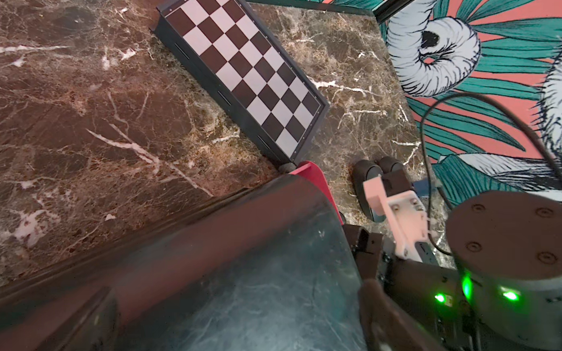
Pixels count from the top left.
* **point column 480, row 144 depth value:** 65.5 cm
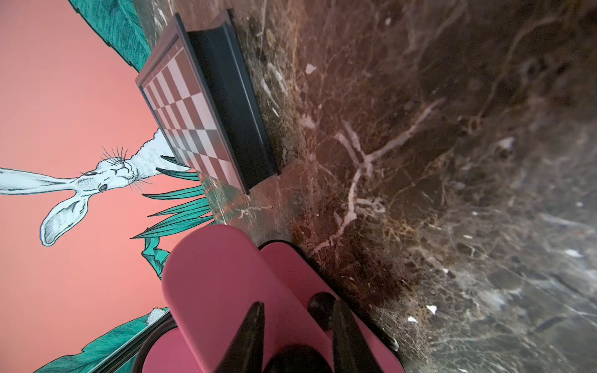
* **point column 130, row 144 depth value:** 40.2 cm
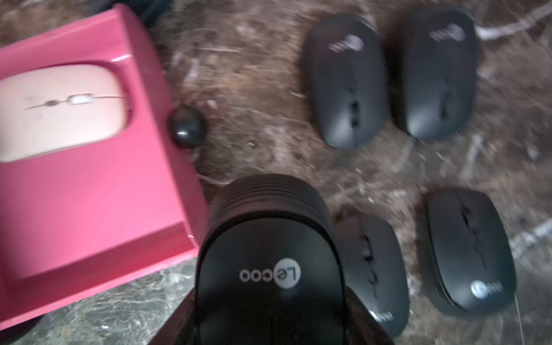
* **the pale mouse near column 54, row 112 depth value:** 14.7 cm
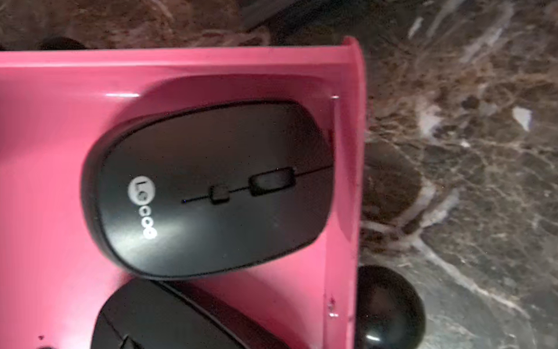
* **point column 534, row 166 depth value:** 16.7 cm
